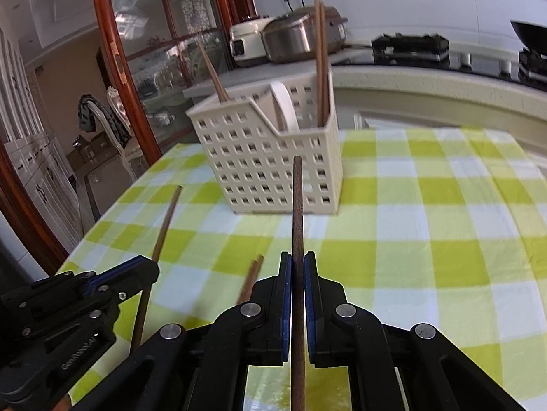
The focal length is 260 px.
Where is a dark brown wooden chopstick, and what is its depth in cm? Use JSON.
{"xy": [298, 218], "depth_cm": 15.0}
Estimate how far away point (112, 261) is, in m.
0.301
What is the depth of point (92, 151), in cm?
405.6
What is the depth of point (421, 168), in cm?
33.2
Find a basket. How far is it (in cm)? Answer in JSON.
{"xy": [250, 155], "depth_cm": 26.4}
